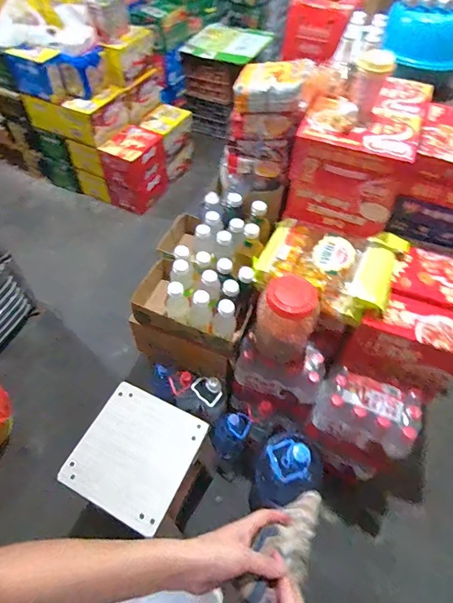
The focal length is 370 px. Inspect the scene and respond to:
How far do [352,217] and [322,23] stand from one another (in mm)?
714

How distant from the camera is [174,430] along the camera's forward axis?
0.93m

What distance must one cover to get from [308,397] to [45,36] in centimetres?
188.9

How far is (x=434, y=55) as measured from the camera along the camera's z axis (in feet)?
3.85

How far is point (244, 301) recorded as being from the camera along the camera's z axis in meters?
1.10

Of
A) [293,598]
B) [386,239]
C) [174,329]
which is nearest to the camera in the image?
[293,598]

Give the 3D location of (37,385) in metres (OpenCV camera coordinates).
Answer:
(-0.723, 0.321, 1.421)

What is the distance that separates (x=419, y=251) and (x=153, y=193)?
141.3 centimetres

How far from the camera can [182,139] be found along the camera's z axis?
1.94 meters

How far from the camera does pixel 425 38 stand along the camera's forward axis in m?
1.15

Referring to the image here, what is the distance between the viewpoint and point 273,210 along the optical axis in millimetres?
1180

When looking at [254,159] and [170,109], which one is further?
[170,109]

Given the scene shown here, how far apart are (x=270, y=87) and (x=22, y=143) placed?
171.6 cm

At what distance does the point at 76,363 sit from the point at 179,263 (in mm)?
728

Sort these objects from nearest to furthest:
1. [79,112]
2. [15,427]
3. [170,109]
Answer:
[15,427]
[79,112]
[170,109]

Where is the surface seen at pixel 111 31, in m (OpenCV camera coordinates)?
(-0.512, -1.202, 1.620)

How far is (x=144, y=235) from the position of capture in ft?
6.89

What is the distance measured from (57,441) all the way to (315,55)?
65.39 inches

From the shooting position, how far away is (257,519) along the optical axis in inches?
18.31

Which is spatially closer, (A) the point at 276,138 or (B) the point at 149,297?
(A) the point at 276,138

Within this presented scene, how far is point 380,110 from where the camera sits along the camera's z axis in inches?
39.33

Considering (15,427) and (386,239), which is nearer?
(386,239)

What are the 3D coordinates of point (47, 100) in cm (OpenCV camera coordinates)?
(-80.7, -90.3, 164.1)
